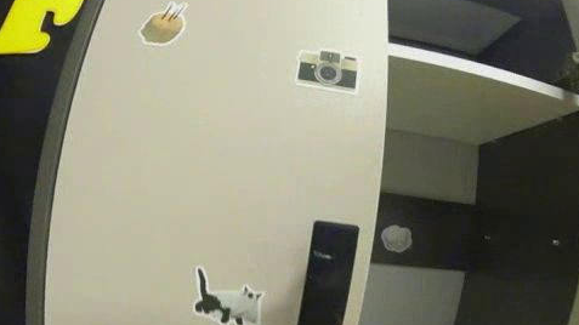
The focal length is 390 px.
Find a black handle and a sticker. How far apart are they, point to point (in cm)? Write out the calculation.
Black handle: pixel (330, 255), depth: about 24.1 cm
Sticker: pixel (228, 306), depth: about 28.2 cm
Difference in the image plane: about 8.3 cm
Depth difference = 28.2 - 24.1 = 4.1 cm
Straight-line distance = sqrt(difference in the image plane^2 + depth difference^2) = sqrt(8.3^2 + 4.1^2) = 9.3 cm
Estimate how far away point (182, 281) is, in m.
0.284
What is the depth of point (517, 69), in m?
0.407
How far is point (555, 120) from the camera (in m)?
0.342
